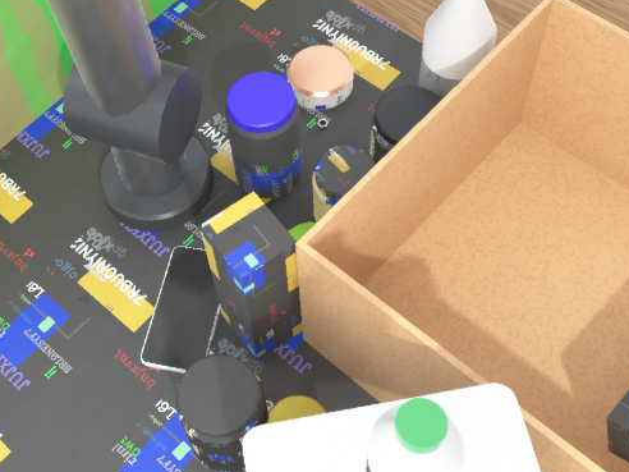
How far are the surface at (331, 177) and the phone at (183, 314) from each other, in centimetres?
23.0 cm
hey which is further back, the jar at (220, 409) or the can at (320, 77)
the can
The surface at (285, 339): more than 57 cm from the lens or not? Reply YES or NO.
YES
what is distance of the surface at (422, 79) to the camera
Measure in centimetres.
109.6 cm
Quick check: how far is the can at (320, 77) from the jar at (220, 409), in centimetres?
49.2 cm
is the camera less than 50 cm away from the phone at (183, 314)
Reply YES or NO.
NO
What's the depth of the surface at (232, 385) in this frame, in centimetres?
90.7 cm
